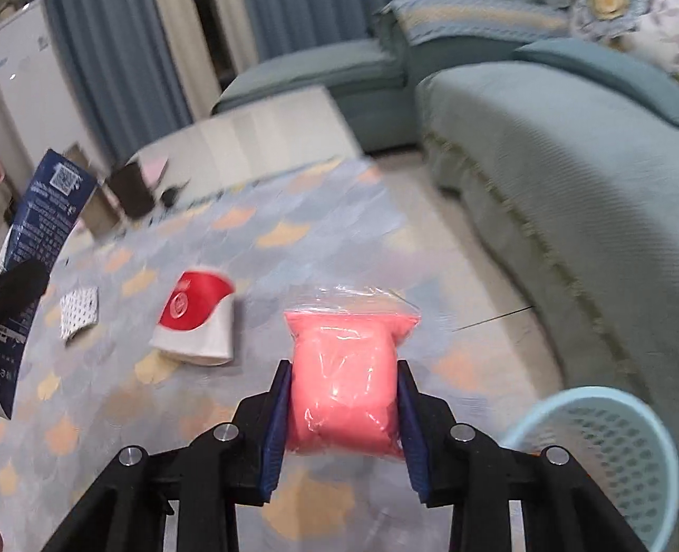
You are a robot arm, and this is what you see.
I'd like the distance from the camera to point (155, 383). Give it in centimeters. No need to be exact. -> 24
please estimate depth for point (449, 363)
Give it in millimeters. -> 205
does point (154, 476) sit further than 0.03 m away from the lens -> Yes.
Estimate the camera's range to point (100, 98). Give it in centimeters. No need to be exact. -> 158
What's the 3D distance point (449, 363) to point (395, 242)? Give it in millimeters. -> 131
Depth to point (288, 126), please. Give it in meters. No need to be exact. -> 0.64
